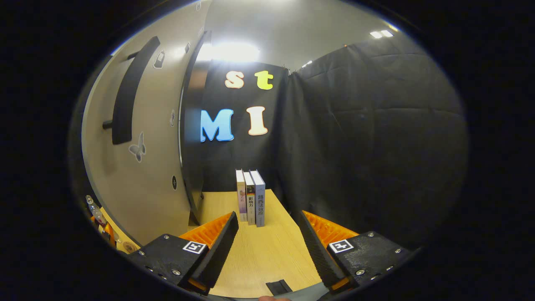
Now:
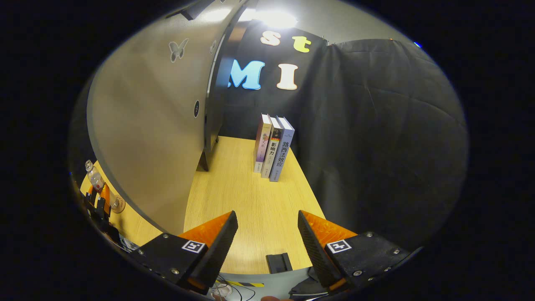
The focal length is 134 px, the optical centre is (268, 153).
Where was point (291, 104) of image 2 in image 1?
[265, 149]
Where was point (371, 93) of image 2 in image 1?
[338, 118]
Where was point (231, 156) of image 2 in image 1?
[218, 209]
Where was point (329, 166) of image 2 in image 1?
[315, 197]
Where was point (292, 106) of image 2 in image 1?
[267, 151]
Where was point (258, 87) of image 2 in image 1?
[231, 137]
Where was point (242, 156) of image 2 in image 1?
[228, 207]
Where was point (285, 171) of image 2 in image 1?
[269, 216]
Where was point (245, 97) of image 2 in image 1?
[221, 150]
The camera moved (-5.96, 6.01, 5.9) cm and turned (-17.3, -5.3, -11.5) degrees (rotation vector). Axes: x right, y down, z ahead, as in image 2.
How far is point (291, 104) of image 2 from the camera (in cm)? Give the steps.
Same point in image 1: (265, 149)
Lens distortion: too large to triangulate
Estimated depth ≈ 93.6 cm
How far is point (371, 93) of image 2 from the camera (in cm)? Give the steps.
Same point in image 1: (338, 118)
Lens distortion: too large to triangulate
Estimated depth ≈ 57.0 cm
